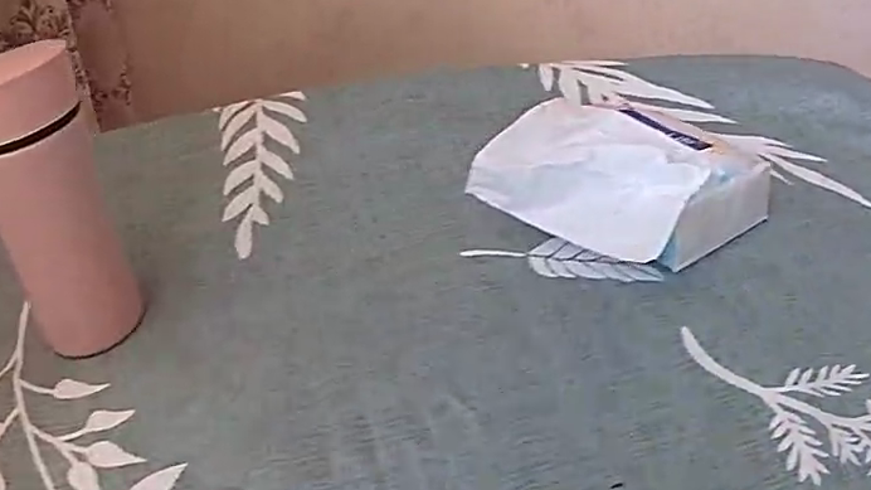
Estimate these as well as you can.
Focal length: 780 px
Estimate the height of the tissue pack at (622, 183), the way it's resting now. around 62 millimeters
